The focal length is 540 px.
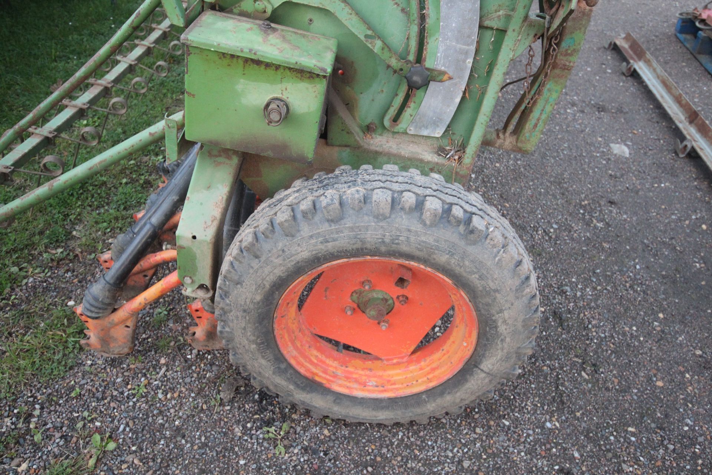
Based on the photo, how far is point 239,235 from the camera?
196 cm

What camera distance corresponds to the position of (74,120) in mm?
3102

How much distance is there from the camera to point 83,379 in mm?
2545

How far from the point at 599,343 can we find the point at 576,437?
634 mm

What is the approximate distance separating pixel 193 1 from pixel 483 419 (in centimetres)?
217

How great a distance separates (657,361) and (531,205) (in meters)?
1.33

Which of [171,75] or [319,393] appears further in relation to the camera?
[171,75]

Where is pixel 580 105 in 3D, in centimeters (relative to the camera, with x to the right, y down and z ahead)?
(208, -123, 500)

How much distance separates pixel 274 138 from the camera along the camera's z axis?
1.89 metres

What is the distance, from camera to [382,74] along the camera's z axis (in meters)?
2.13

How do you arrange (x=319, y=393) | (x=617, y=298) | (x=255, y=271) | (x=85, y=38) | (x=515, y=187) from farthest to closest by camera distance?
(x=85, y=38)
(x=515, y=187)
(x=617, y=298)
(x=319, y=393)
(x=255, y=271)

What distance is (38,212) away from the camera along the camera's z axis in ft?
10.9

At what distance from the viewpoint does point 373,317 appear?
2266mm

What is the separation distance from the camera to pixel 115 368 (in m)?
2.60

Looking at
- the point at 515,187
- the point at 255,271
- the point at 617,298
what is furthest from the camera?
the point at 515,187

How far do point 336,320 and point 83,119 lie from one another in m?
2.89

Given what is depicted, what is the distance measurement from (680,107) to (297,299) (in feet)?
14.2

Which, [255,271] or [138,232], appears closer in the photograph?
[255,271]

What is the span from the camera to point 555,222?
12.1 feet

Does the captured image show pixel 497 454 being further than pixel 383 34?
Yes

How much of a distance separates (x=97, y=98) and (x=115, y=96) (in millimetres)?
1090

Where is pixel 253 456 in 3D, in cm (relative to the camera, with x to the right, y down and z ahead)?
(-44, 95, 233)

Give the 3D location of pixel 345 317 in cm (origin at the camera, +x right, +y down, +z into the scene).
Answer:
(-5, 36, 240)
